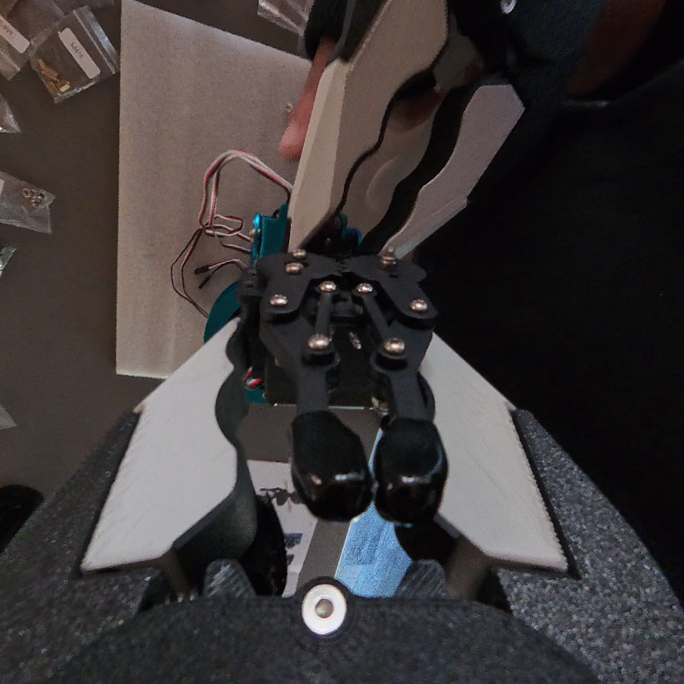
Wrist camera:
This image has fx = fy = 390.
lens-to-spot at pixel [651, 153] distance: 9 inches
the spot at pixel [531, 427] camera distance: 3 inches
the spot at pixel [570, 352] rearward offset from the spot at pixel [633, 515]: 2 inches
